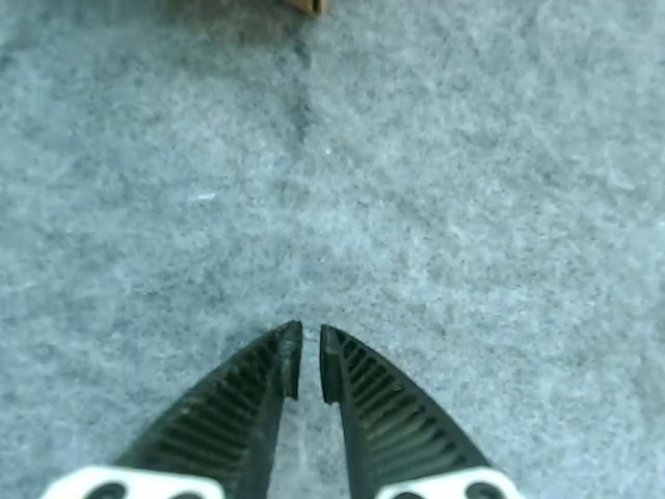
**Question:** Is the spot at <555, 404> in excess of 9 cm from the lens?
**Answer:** Yep

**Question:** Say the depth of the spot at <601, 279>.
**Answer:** 14.3 cm

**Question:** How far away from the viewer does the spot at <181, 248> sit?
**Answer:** 13.2 cm

